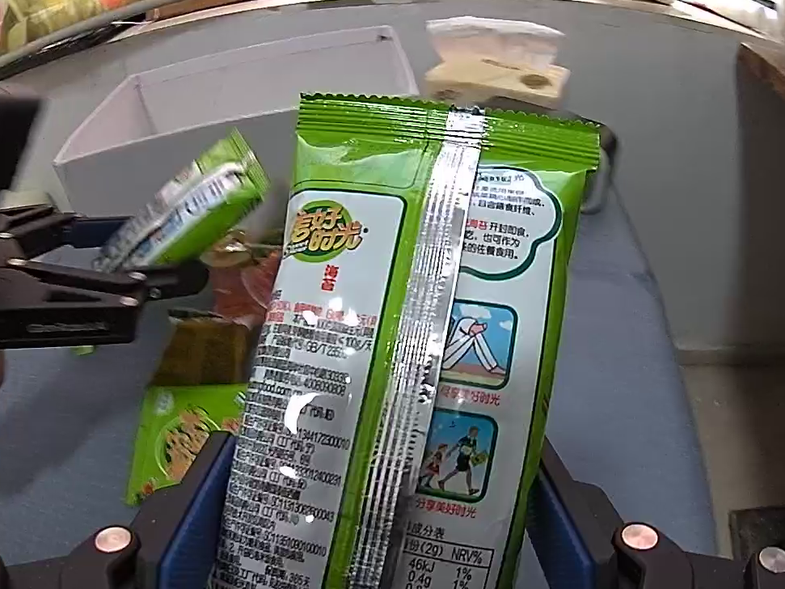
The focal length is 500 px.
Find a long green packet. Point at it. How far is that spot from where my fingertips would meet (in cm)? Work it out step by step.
Where the fingertips would meet: at (376, 446), depth ≈ 12.9 cm
Long green packet: at (401, 384), depth ≈ 9.6 cm
Ahead = object depth - fingertip depth = 9.6 - 12.9 = -3.3 cm
Right of the fingertips ≈ 0.5 cm
Down from the fingertips ≈ -2.2 cm
Distance = sqrt(ahead^2 + right^2 + down^2) = sqrt((-3.3)^2 + 0.5^2 + (-2.2)^2) = 4.0 cm
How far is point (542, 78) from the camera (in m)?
0.42
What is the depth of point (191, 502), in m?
0.09
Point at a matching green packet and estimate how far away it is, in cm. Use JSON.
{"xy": [176, 421], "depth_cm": 27.7}
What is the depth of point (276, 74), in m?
0.48
